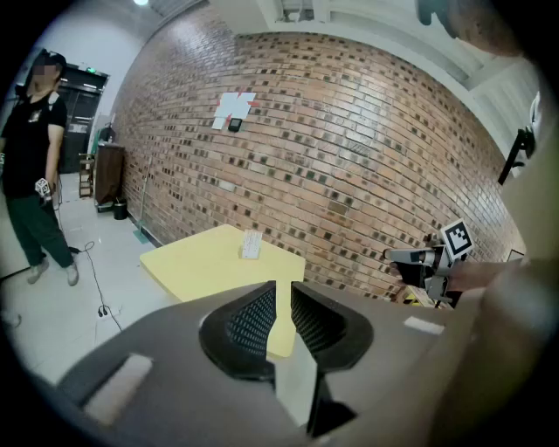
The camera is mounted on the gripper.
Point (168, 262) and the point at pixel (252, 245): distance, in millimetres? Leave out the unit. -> 368
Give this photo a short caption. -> A black gripper reaches over a dark tabletop in a room with a brick wall, while a person in dark clothes stands to the left.
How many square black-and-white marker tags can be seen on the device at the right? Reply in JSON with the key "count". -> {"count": 1}
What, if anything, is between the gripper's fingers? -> A slim yellow object, shaped a bit like a spatula, appears to be between the fingers.
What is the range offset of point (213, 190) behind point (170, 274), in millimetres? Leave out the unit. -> 537
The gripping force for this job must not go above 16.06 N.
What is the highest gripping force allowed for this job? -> The highest gripping force allowed is 16.06 N.
